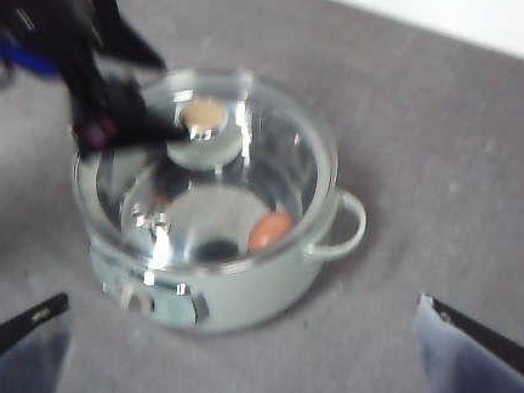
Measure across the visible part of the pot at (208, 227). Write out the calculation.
Real size ~ 25.8 cm
Edge pixels: (108, 293), (313, 111)
Apparent size = sqrt((313 - 108)**2 + (293 - 111)**2) = 274 px
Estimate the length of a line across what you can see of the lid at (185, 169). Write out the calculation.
Real size ~ 24.0 cm
Edge pixels: (75, 169), (335, 169)
Apparent size = 335 - 75 = 260 px
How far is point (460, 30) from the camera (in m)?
0.815
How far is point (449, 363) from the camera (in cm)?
11.4
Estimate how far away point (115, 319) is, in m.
0.553
